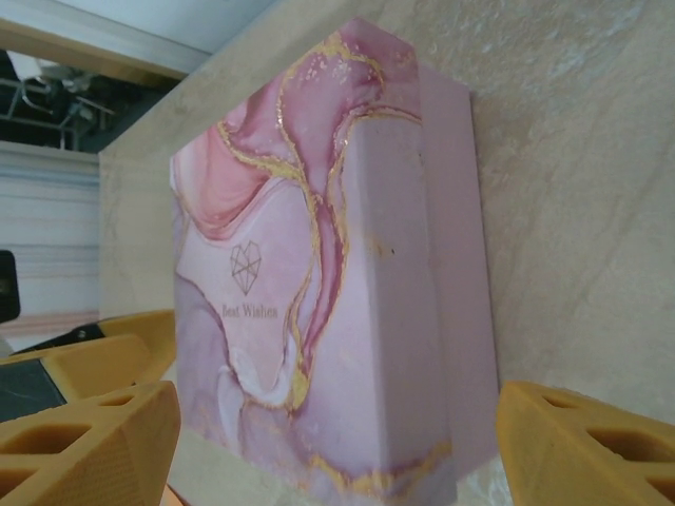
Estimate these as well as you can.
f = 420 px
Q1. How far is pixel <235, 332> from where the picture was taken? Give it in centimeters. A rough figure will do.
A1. Its depth is about 18 centimeters.

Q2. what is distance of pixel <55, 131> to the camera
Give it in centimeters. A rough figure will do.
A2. About 325 centimeters.

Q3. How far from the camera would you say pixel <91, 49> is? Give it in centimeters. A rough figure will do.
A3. It's about 45 centimeters away.

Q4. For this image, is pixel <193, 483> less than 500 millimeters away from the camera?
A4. yep

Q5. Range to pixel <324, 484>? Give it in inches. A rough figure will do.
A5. Looks like 5 inches.

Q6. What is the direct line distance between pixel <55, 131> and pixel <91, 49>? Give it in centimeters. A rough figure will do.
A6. It comes to 349 centimeters.

